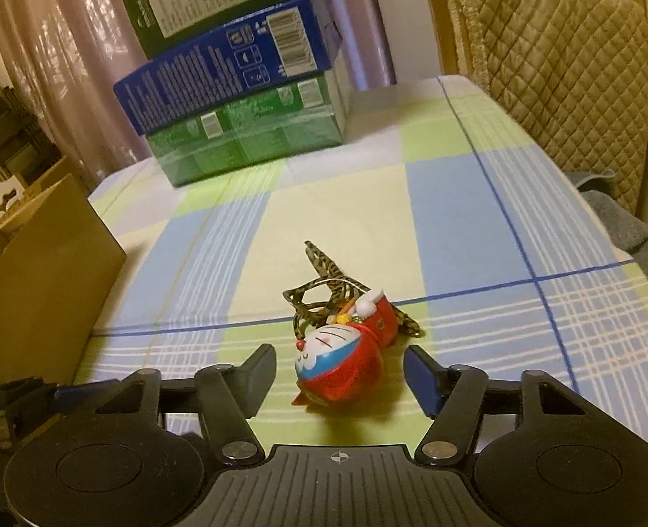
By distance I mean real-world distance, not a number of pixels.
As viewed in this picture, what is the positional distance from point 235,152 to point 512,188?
1.081 ft

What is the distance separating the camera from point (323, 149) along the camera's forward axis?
408 millimetres

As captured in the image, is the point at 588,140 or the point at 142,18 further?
the point at 588,140

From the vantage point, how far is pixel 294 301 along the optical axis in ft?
0.683

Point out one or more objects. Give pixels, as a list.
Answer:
- zebra-striped scissors [326, 292]

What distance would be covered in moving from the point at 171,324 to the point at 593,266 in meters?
0.333

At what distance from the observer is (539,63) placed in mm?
392

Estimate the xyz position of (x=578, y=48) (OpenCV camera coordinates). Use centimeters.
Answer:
(42.0, -36.8, 36.5)

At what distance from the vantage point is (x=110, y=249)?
0.349m

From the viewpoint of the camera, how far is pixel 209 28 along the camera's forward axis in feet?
0.990

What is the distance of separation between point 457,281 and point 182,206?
13.91 inches

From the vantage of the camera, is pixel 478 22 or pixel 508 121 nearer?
pixel 508 121

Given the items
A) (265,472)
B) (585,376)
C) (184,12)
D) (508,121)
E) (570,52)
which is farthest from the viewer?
(570,52)

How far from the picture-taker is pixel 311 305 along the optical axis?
0.216 m

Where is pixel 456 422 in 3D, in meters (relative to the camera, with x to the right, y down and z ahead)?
(0.028, 0.034, 0.064)

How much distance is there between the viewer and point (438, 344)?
188mm

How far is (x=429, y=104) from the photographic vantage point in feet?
1.407

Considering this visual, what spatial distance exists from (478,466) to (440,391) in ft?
0.131
